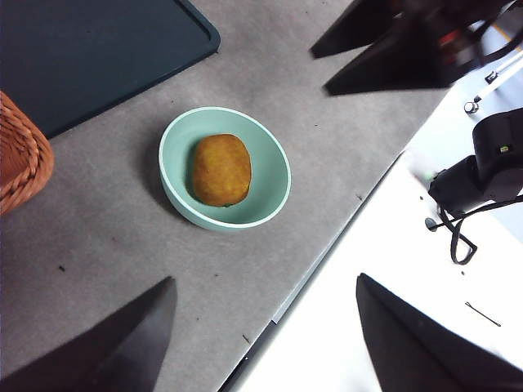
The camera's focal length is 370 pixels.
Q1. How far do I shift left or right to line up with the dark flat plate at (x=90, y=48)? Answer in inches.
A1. left by 7.0 in

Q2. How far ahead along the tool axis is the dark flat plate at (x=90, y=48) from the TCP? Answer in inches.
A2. 11.7 in

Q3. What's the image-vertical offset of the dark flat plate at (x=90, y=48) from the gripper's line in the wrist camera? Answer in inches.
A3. up by 3.1 in

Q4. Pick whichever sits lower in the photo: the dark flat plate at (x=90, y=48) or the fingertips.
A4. the fingertips

